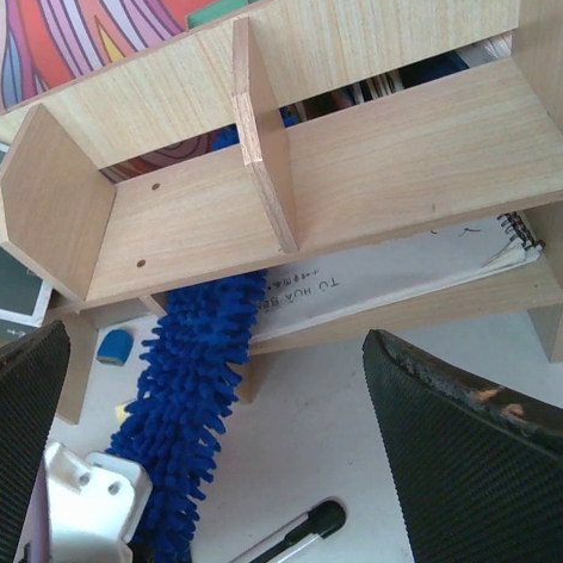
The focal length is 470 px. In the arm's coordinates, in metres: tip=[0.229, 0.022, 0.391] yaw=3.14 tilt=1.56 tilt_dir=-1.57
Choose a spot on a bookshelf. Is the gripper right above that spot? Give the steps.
Bookshelf: pixel (496, 138)
Spot straight below the gripper: (388, 548)
Offset right in the image ~ 0.150 m
Offset up in the image ~ 0.201 m
Image right, in the arm's axes = (cos(yaw), sin(yaw)) = (cos(3.14), sin(3.14)) = (-1.000, 0.002)
Image up, in the arm's axes = (-sin(yaw), cos(yaw)) = (-0.002, -1.000)
Move = offset right * image right + offset up * image up = 0.150 * (-1.000, 0.002) + 0.201 * (-0.002, -1.000) = (-0.150, -0.201) m
New position = tip + move = (0.229, 0.022) + (-0.150, -0.201) = (0.079, -0.179) m
Distance to move = sqrt((-0.150)**2 + (-0.201)**2) = 0.251 m
Lined up (within 0.02 m)? 0.251 >= 0.02, so no
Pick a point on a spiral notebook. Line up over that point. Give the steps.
Spiral notebook: pixel (323, 289)
Spot straight below the gripper: (388, 548)
Offset right in the image ~ 0.001 m
Offset up in the image ~ 0.196 m
Image right, in the arm's axes = (cos(yaw), sin(yaw)) = (cos(3.14), sin(3.14)) = (-1.000, 0.002)
Image up, in the arm's axes = (-sin(yaw), cos(yaw)) = (-0.002, -1.000)
Move = offset right * image right + offset up * image up = 0.001 * (-1.000, 0.002) + 0.196 * (-0.002, -1.000) = (-0.001, -0.196) m
New position = tip + move = (0.229, 0.022) + (-0.001, -0.196) = (0.228, -0.174) m
Distance to move = sqrt((-0.001)**2 + (-0.196)**2) = 0.196 m
Lined up already (within 0.02 m)? 0.196 >= 0.02, so no
